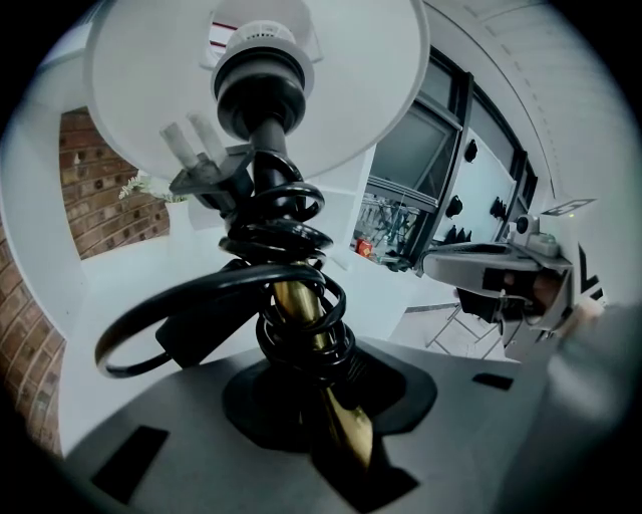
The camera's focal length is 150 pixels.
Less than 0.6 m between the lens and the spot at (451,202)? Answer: No.
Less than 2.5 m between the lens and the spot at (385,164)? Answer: Yes.
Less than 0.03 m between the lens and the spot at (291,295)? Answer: No.
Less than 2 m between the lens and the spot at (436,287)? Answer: Yes.
